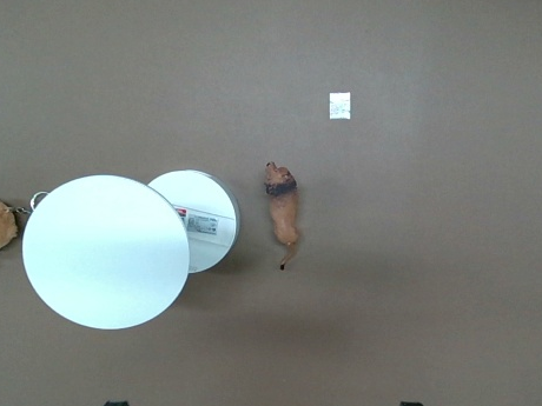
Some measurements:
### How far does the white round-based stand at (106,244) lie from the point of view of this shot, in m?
0.332 m

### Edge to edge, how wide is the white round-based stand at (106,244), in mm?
118 mm

